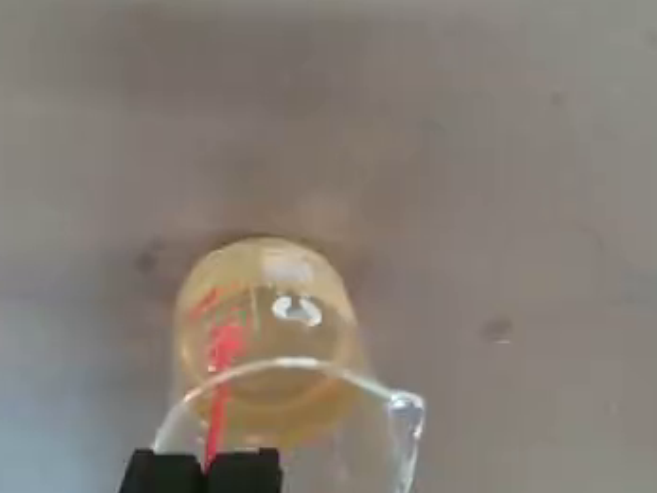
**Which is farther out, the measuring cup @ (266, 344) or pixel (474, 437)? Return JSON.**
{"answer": "pixel (474, 437)"}

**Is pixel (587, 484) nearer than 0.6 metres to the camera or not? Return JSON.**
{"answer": true}

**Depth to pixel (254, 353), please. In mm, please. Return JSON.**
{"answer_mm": 211}

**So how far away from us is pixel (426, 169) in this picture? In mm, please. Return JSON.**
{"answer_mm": 280}

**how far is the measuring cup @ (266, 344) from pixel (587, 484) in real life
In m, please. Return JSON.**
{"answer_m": 0.219}

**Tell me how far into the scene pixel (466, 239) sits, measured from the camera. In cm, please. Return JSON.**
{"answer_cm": 29.5}

